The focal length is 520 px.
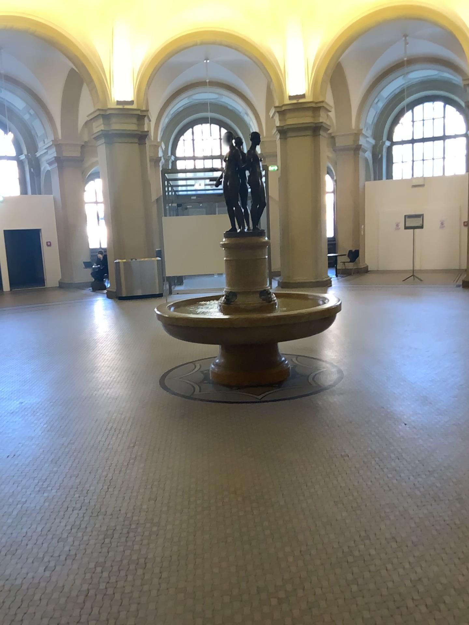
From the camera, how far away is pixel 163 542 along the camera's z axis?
259 cm

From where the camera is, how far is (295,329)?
15.7ft

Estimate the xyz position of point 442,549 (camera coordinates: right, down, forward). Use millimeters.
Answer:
(983, 1149, 2439)

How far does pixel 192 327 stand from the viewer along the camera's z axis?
16.0 ft

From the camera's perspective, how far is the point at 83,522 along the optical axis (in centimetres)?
281

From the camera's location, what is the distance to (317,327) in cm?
489

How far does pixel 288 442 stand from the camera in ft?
12.4

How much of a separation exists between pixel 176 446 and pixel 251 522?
114cm

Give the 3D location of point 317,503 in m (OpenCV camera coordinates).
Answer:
(0.47, 1.10, 2.90)

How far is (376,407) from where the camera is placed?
172 inches

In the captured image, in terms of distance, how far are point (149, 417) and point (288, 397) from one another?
127 cm

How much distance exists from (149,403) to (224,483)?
5.62ft

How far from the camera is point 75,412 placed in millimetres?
4527

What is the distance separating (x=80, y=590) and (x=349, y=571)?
119cm

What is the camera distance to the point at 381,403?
447 cm

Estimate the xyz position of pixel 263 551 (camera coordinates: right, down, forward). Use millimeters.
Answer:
(145, 1174, 2469)

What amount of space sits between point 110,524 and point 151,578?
54 cm

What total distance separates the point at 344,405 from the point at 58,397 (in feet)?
8.72
